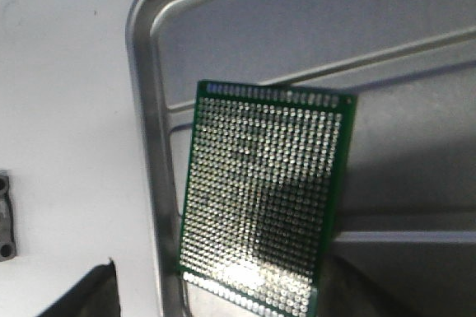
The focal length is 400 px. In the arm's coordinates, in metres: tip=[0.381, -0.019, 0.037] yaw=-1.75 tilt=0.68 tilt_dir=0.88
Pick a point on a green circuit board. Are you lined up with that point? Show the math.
Green circuit board: at (270, 146)
Going straight down, the gripper lands at: (268, 268)
Error right in the picture ≈ 0.002 m
Error up in the picture ≈ 0.042 m
Picture right, in the arm's axes = (cos(yaw), sin(yaw)) = (cos(-1.75), sin(-1.75)) = (-0.178, -0.984)
Picture up, in the arm's axes = (-sin(yaw), cos(yaw)) = (0.984, -0.178)
Move = error right × picture right + error up × picture up = 0.002 × (-0.178, -0.984) + 0.042 × (0.984, -0.178) = (0.041, -0.009) m
Goal = tip + move = (0.381, -0.019) + (0.041, -0.009) = (0.422, -0.028) m
Distance to move = √(0.041² + (-0.009)²) = 0.042 m
Lined up (within 0.02 m)? 0.042 ≥ 0.02, so no
